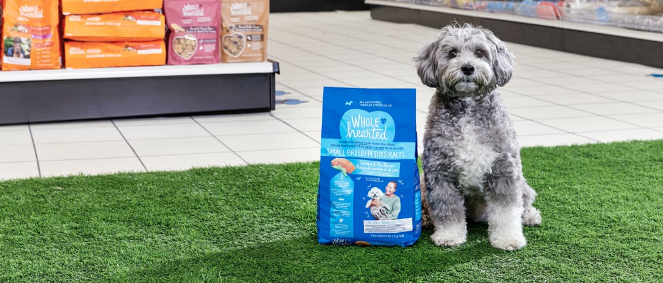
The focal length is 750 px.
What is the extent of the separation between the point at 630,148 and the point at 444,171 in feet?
6.48

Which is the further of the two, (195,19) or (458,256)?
(195,19)

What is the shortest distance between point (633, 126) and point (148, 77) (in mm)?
3216

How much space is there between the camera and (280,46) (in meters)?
9.56

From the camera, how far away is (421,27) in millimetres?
12398

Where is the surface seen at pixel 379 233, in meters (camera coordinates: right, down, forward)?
(0.18, 0.33, 2.73)

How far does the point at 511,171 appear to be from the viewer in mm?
2668

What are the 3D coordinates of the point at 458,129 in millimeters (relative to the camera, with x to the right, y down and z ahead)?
(451, -41, 2662)

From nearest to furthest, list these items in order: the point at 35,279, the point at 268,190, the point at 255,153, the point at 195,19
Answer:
1. the point at 35,279
2. the point at 268,190
3. the point at 255,153
4. the point at 195,19

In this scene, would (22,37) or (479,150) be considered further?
(22,37)

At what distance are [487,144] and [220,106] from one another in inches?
116

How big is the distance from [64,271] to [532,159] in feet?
8.26

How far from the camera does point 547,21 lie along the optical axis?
940 centimetres

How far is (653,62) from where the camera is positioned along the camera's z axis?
24.8 ft

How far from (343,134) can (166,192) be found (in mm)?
1106

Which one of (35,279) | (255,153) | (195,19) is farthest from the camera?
(195,19)

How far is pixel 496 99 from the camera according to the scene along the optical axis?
2.68 m

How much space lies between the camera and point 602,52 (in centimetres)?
828

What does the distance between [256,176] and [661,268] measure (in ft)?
6.28

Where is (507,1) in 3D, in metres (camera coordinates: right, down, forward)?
(2.48, -1.97, 10.57)

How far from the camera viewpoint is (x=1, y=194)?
11.0 feet

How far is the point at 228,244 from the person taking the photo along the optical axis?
278 cm
